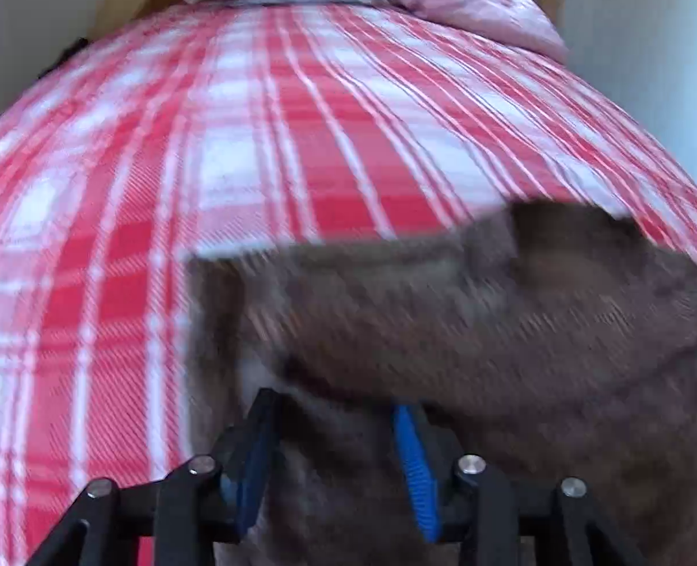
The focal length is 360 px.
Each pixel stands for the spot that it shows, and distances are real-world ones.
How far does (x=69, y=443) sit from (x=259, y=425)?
99 mm

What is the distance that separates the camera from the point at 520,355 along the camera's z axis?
14.1cm

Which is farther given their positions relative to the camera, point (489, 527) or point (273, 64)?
point (273, 64)

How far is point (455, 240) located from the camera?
0.18 m

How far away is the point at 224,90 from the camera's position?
0.31 m

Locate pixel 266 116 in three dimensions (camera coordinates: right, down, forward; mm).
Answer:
(-66, -140, 265)

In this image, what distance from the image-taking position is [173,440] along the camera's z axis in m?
0.12

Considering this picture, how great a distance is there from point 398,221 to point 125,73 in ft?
1.73

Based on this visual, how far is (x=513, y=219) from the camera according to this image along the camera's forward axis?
18.2 cm

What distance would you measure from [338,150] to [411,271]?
0.12 meters

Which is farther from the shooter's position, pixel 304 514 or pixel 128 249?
pixel 128 249

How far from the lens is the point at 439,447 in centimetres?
8.4

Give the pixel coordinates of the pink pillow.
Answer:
(482, 15)

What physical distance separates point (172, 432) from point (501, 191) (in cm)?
25.4

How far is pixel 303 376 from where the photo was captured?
12.7 cm

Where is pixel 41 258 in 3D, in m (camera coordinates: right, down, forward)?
(-0.198, -0.021, 0.163)

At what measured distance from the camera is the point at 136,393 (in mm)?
124

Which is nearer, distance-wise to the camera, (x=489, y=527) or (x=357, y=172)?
(x=489, y=527)
